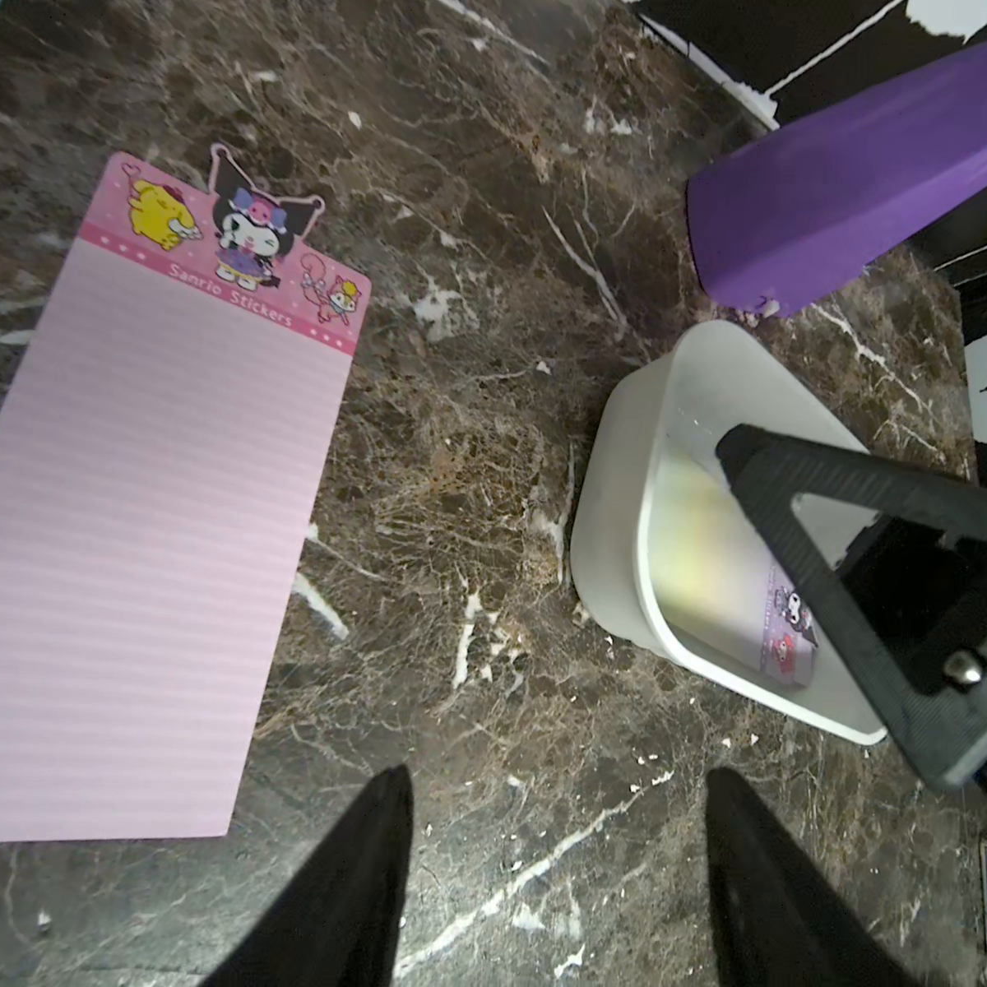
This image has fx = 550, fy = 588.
What is the depth value of the long pastel gradient sticker sheet located at (62, 714) in mm? Reply in plain English.
In this image, the depth of the long pastel gradient sticker sheet located at (62, 714) is roughly 168 millimeters.
Tell me the sideways offset of the long pastel gradient sticker sheet located at (62, 714) relative to the end effector. [mm] Reply in plain English.
The horizontal offset in the image from the tool tip to the long pastel gradient sticker sheet located at (62, 714) is 147 millimeters to the left.
